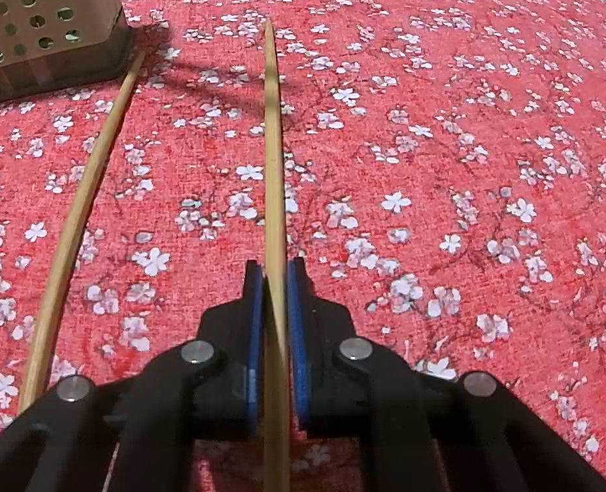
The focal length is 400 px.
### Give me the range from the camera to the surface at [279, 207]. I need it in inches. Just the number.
5.7

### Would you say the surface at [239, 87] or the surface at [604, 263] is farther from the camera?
surface at [239, 87]

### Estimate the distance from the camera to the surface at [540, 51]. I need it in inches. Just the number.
8.5

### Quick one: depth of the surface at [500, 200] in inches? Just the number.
6.0

